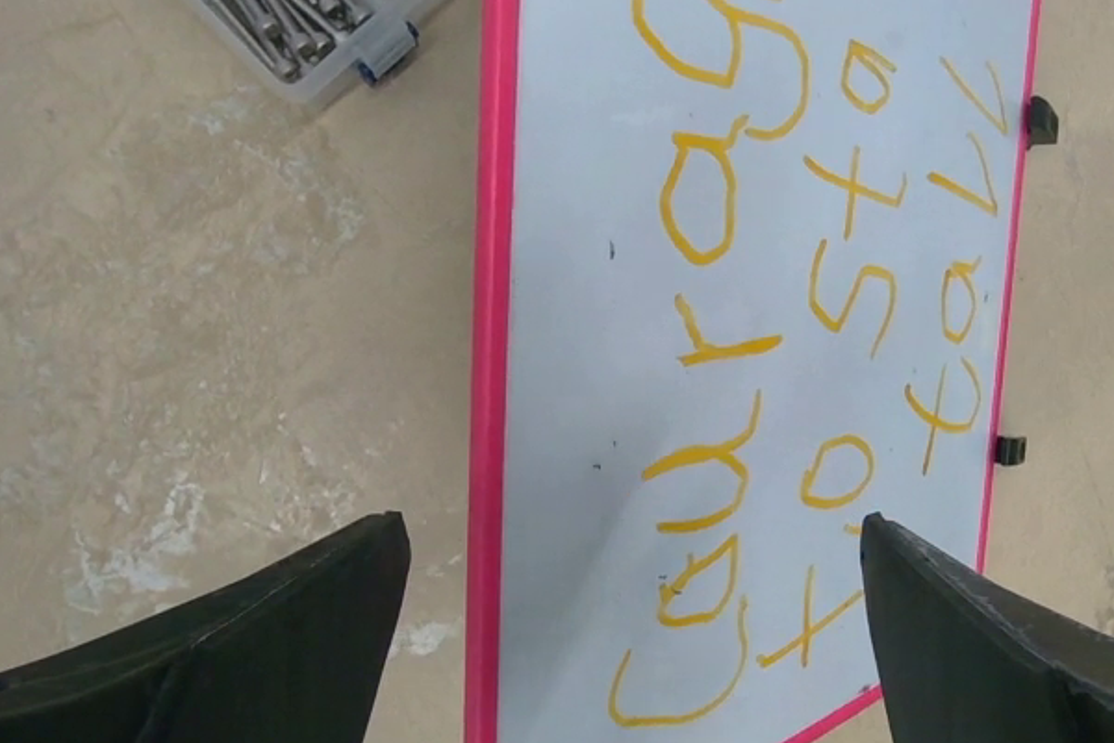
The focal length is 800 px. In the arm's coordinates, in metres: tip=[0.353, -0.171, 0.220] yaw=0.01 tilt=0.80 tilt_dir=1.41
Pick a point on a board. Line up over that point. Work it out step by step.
Board: at (755, 132)
Spot straight below the gripper: (604, 493)
Offset right in the picture ~ 0.044 m
Offset up in the picture ~ 0.095 m
Picture right, in the arm's axes = (cos(yaw), sin(yaw)) = (cos(0.01), sin(0.01)) = (1.000, 0.010)
Picture up, in the arm's axes = (-sin(yaw), cos(yaw)) = (-0.010, 1.000)
Move = offset right * picture right + offset up * picture up = 0.044 * (1.000, 0.010) + 0.095 * (-0.010, 1.000) = (0.043, 0.095) m
New position = tip + move = (0.353, -0.171) + (0.043, 0.095) = (0.396, -0.076) m
Distance to move = sqrt(0.043**2 + 0.095**2) = 0.104 m
Already lined up (within 0.02 m)? 0.104 >= 0.02, so no
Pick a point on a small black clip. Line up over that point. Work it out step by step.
Small black clip: at (1011, 443)
Spot straight below the gripper: (604, 493)
Offset right in the picture ~ 0.201 m
Offset up in the picture ~ -0.006 m (measured in the arm's xy plane; from this camera angle, the point appears above the landing spot)
Picture right, in the arm's axes = (cos(yaw), sin(yaw)) = (cos(0.01), sin(0.01)) = (1.000, 0.010)
Picture up, in the arm's axes = (-sin(yaw), cos(yaw)) = (-0.010, 1.000)
Move = offset right * picture right + offset up * picture up = 0.201 * (1.000, 0.010) + (-0.006) * (-0.010, 1.000) = (0.201, -0.004) m
New position = tip + move = (0.353, -0.171) + (0.201, -0.004) = (0.554, -0.175) m
Distance to move = sqrt(0.201**2 + (-0.004)**2) = 0.201 m
Already lined up (within 0.02 m)? 0.201 >= 0.02, so no
